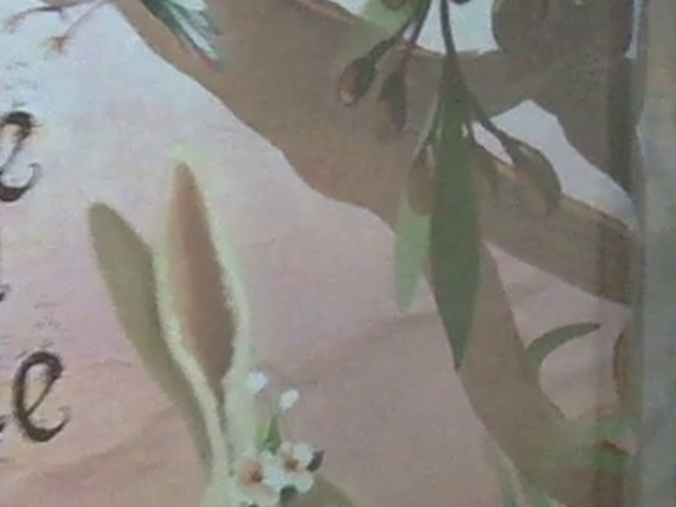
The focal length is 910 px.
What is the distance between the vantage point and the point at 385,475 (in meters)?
0.088

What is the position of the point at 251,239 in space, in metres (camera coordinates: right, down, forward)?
(-0.009, -0.001, 0.096)

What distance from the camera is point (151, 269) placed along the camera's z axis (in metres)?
0.102

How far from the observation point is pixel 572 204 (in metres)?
0.084

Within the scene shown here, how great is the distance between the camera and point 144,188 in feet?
0.336

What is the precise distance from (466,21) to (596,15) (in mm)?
12

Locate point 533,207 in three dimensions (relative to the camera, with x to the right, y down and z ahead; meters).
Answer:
(0.018, -0.004, 0.085)

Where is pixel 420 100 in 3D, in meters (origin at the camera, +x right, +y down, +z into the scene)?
(0.008, -0.015, 0.089)

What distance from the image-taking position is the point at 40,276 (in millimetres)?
109

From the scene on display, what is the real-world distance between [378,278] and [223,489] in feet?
0.095

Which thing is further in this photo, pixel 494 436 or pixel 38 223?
pixel 38 223

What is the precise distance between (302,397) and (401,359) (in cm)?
1.2

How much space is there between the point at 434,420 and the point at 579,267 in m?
0.020

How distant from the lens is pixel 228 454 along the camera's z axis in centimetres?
9.7

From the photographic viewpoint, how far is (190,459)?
0.099 metres

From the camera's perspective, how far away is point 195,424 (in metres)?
0.099

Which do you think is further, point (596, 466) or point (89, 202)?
point (89, 202)

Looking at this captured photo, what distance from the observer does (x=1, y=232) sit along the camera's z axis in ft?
0.366

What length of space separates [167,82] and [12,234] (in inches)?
1.10
